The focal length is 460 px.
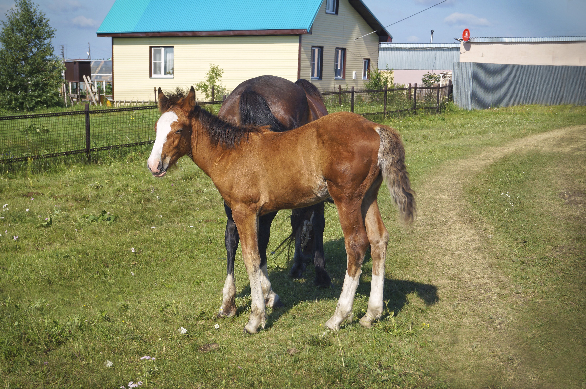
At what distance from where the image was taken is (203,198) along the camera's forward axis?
8.36 meters

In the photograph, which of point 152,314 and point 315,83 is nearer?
point 152,314

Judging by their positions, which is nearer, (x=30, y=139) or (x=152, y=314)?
(x=152, y=314)

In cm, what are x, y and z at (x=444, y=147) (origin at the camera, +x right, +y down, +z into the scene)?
(407, -125, 1239)

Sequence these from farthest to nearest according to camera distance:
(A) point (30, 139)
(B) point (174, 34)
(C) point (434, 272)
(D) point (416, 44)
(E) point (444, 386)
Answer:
(D) point (416, 44) > (B) point (174, 34) > (A) point (30, 139) > (C) point (434, 272) > (E) point (444, 386)

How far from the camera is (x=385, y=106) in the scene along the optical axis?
1784cm

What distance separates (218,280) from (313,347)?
6.33ft

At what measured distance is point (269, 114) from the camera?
15.7ft

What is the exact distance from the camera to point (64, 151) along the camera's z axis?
10.2 m

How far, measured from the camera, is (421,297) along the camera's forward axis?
4742 millimetres

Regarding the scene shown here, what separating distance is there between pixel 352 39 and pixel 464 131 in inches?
516

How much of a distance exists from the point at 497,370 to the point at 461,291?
4.79ft

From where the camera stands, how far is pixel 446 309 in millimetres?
4438

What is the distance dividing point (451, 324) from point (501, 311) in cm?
55

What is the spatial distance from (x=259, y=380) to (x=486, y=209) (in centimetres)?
529

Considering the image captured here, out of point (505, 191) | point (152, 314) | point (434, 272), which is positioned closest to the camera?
point (152, 314)

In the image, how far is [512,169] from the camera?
9.70 m

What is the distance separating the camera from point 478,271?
5.26 meters

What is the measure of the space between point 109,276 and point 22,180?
4.32 metres

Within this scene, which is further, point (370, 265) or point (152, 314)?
point (370, 265)

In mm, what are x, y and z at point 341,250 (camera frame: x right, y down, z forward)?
(677, 773, 6395)

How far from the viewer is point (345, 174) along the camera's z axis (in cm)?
368

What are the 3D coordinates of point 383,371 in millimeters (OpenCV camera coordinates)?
(666, 1298, 3371)
